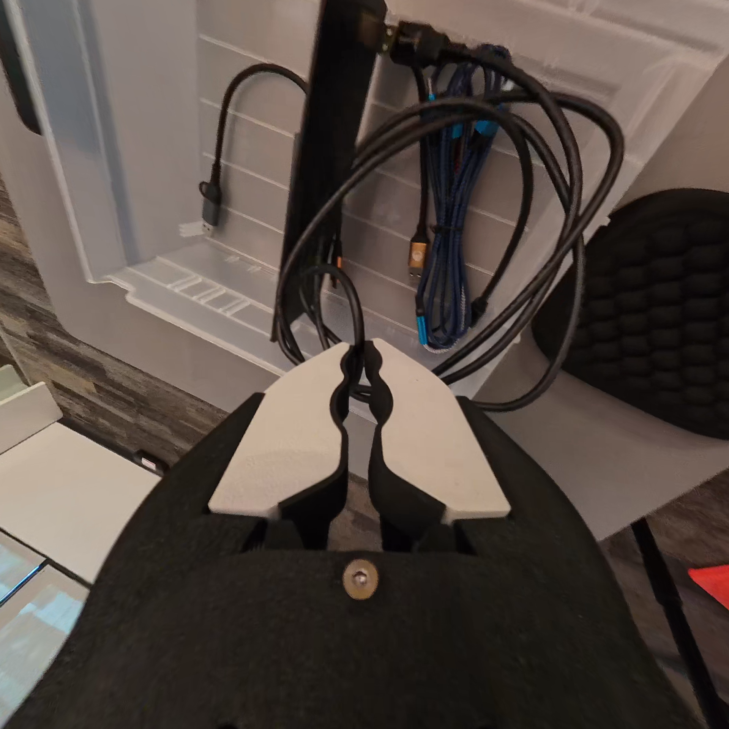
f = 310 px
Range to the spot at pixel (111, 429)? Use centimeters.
243.6 centimeters.

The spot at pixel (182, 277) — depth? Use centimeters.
24.5 centimeters.

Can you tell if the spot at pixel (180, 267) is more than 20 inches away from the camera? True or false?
False.

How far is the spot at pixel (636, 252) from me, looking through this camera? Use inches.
7.0 inches.

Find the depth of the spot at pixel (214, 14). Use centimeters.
20.0 centimeters.

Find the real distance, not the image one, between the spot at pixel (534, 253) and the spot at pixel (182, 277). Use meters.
0.264 meters.

